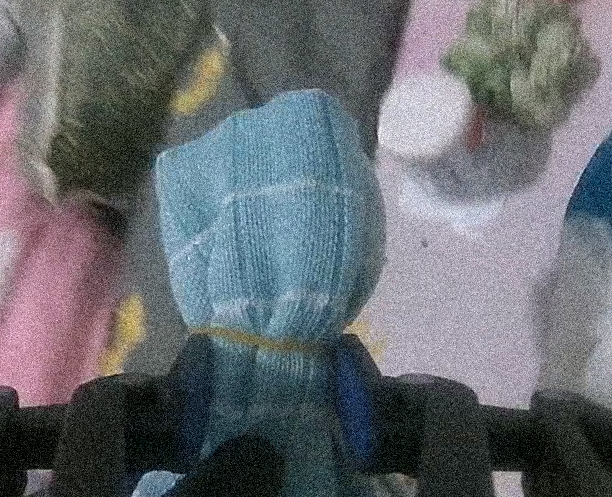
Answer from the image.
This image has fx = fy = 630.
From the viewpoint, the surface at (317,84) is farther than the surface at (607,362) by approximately 220 millimetres.
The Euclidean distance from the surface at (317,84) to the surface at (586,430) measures 338 millimetres.
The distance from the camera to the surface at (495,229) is 316 millimetres.
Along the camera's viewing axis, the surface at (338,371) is 120 millimetres out.
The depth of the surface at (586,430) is 82 millimetres.
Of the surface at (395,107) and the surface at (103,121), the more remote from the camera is the surface at (103,121).
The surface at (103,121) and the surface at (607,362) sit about 452 millimetres from each other.
